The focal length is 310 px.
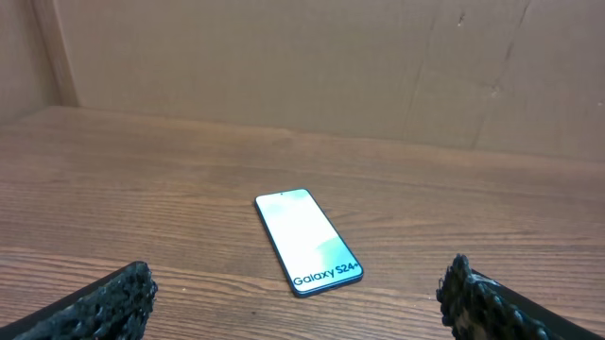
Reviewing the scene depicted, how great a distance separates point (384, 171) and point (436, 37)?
0.254 metres

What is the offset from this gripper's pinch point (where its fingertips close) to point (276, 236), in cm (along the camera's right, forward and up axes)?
(-2.9, 24.5, -3.9)

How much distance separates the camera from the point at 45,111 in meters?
0.611

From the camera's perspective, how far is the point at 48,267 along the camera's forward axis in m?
0.291

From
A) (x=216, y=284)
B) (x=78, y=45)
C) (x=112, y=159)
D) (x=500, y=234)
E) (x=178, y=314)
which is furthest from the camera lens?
(x=78, y=45)

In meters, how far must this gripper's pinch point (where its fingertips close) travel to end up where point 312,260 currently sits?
0.228

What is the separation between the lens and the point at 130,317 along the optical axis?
0.276 ft

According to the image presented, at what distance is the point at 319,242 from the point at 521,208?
32.0 cm

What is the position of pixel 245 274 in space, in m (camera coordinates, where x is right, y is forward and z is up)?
(-0.057, 0.304, -0.103)

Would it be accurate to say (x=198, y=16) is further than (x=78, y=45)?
No

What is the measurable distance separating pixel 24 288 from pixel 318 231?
0.917 ft

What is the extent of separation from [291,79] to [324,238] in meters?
0.348

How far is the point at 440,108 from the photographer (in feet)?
1.928

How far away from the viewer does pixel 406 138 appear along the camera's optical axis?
0.622 meters

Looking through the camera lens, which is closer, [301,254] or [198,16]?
[301,254]

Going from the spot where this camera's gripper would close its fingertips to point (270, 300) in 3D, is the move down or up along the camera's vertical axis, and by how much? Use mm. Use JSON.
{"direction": "down", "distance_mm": 85}

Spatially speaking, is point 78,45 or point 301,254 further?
point 78,45

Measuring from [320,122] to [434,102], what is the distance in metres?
0.220

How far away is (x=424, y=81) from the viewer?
22.32 inches

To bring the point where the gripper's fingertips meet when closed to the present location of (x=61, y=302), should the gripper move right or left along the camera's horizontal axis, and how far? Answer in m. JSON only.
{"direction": "left", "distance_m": 0.052}

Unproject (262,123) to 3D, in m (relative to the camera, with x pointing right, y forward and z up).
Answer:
(-0.083, 0.628, 0.096)

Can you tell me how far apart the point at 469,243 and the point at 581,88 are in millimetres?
428

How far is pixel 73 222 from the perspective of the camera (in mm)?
347

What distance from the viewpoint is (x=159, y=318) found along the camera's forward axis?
25.6 centimetres

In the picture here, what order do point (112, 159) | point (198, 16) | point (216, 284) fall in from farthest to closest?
point (198, 16)
point (112, 159)
point (216, 284)

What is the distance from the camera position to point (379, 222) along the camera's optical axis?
0.390 m

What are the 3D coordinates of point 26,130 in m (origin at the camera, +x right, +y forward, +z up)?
(-0.484, 0.533, 0.070)
